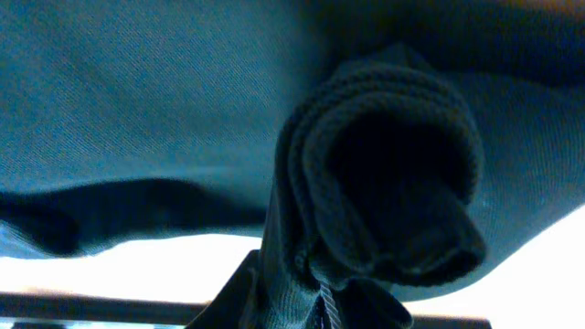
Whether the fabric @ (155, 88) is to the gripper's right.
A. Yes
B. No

B

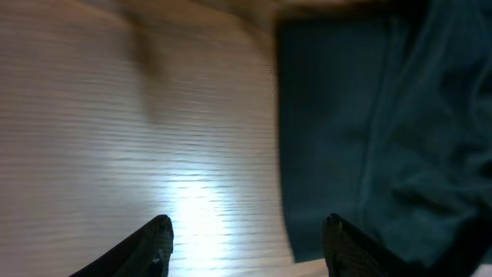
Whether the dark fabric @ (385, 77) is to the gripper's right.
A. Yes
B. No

A

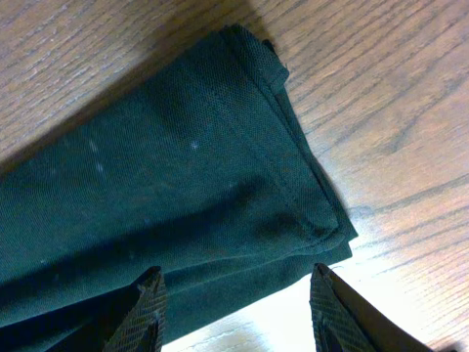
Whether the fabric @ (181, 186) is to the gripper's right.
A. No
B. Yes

A

